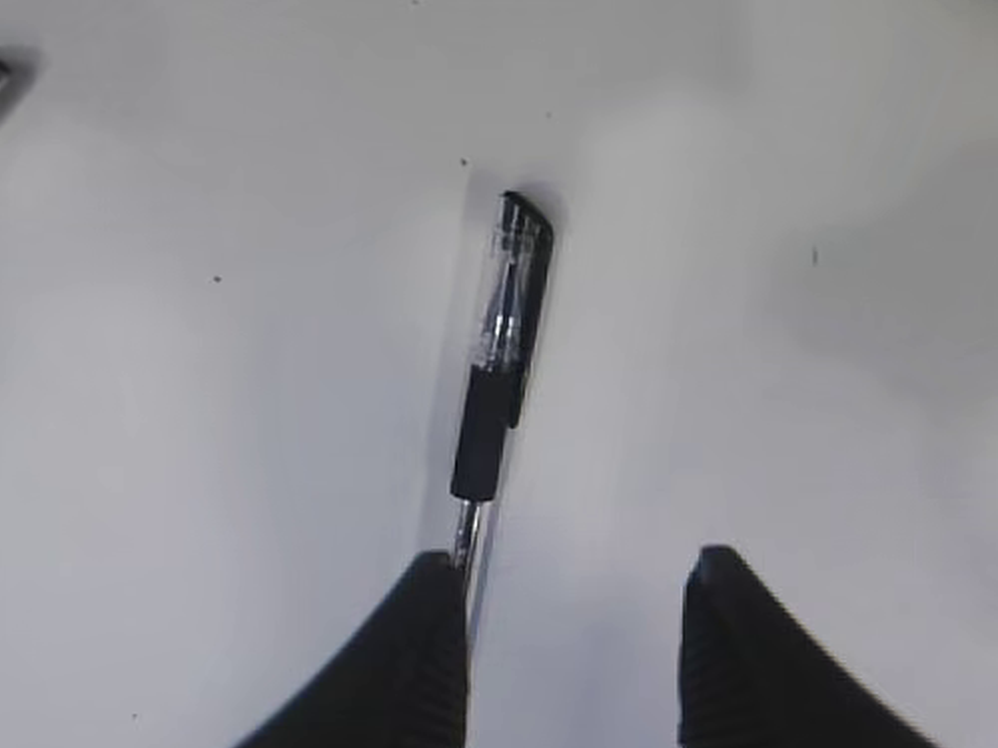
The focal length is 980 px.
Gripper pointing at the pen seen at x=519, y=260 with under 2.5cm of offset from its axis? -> Yes.
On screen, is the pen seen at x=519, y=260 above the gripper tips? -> Yes.
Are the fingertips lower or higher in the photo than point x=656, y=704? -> Higher.
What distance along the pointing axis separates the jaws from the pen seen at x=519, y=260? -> 0.103m.
